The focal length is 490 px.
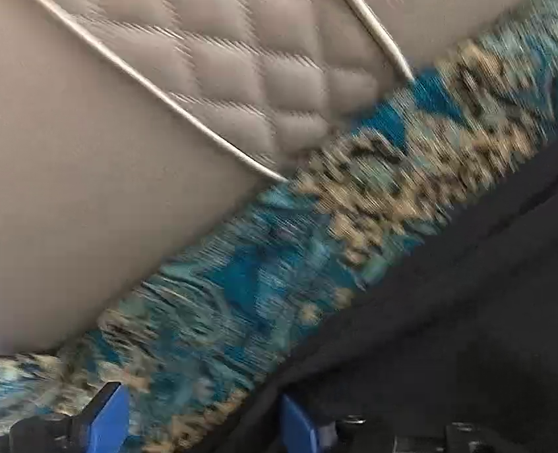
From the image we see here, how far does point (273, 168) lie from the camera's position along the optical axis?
9.61 inches

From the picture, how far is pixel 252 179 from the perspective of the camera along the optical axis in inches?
9.73

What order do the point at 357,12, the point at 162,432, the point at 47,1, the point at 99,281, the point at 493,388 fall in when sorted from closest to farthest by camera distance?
1. the point at 493,388
2. the point at 47,1
3. the point at 357,12
4. the point at 162,432
5. the point at 99,281

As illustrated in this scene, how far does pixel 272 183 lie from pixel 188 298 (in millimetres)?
77

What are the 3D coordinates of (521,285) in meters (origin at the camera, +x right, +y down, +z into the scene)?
(0.083, 0.018, 0.153)

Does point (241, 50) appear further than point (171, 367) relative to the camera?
No

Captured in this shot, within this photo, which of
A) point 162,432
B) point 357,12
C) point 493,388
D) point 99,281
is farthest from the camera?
point 99,281

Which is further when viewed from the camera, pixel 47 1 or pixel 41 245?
pixel 41 245

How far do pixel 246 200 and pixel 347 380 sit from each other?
12.6cm

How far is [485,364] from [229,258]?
0.14 metres

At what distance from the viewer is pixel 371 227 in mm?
214

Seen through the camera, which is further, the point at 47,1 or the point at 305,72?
the point at 305,72

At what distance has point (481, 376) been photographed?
0.15 m

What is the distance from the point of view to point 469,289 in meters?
0.16

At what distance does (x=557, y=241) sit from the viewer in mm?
150

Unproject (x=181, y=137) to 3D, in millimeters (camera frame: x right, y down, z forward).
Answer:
(-45, -42, 224)

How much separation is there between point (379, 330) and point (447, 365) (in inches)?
1.02

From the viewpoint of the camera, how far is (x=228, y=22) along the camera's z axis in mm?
191

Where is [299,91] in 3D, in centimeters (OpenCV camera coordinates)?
(1.1, -6.2, 22.0)

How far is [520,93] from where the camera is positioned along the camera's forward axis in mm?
190

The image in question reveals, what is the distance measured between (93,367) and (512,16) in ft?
1.06

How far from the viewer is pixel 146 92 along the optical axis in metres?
0.20
